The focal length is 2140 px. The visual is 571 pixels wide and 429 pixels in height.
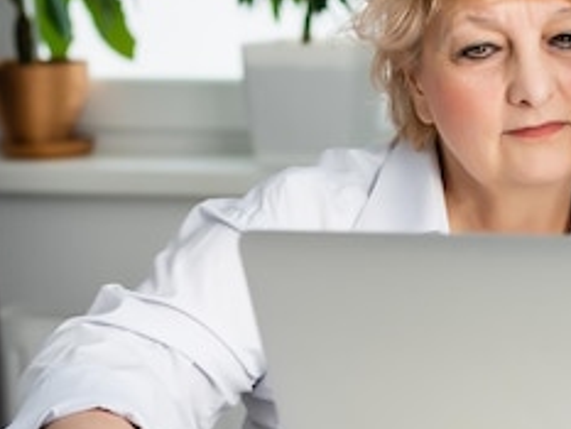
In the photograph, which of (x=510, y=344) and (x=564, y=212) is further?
(x=564, y=212)

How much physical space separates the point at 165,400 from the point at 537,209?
1.30 feet

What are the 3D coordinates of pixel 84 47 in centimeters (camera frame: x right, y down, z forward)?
(-33, -27, 355)

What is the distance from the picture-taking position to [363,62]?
3.06 metres

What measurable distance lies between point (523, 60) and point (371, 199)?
0.72 feet

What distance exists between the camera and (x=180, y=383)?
183cm

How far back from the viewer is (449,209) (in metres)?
1.99

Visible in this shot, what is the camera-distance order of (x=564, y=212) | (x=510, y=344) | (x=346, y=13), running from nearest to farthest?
(x=510, y=344) → (x=564, y=212) → (x=346, y=13)

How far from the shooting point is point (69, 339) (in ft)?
5.75

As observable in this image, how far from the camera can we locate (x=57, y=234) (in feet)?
11.0

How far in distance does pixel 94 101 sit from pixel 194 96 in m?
0.18

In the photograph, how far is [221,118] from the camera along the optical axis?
3398mm

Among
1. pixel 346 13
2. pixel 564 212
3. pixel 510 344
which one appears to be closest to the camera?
pixel 510 344

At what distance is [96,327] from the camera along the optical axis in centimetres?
180

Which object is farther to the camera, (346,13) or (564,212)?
(346,13)

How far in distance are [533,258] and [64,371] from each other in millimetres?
655

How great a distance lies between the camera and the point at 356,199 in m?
1.97

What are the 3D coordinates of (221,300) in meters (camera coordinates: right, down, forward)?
(-0.06, 0.08, 1.89)

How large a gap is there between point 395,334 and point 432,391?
0.12 ft

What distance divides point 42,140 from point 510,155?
1666 mm

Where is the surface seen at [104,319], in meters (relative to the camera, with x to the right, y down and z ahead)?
(-0.15, 0.09, 1.81)

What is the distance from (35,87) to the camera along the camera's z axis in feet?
11.1
